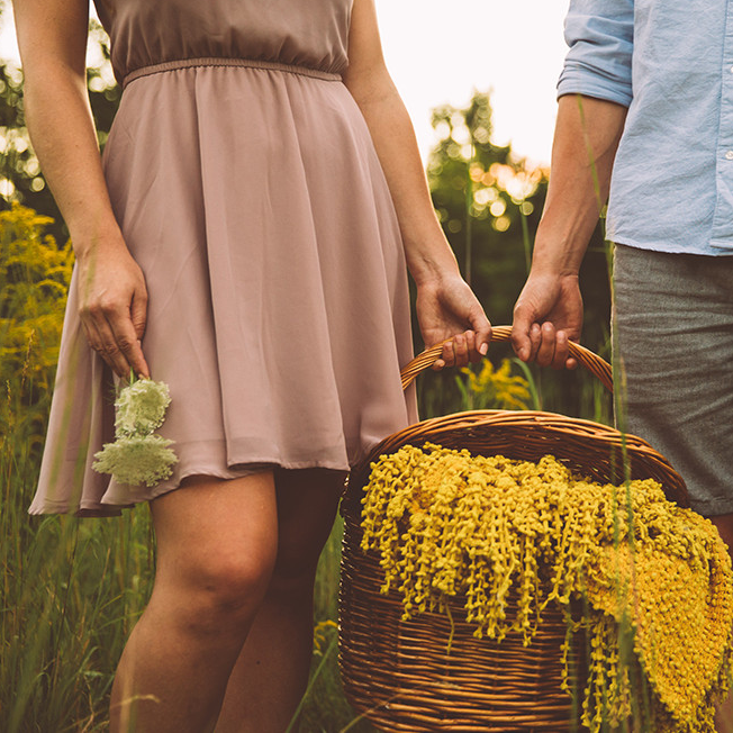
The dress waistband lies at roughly 7 feet from the camera.
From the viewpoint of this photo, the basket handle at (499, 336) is 8 feet away.
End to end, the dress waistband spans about 1 foot.
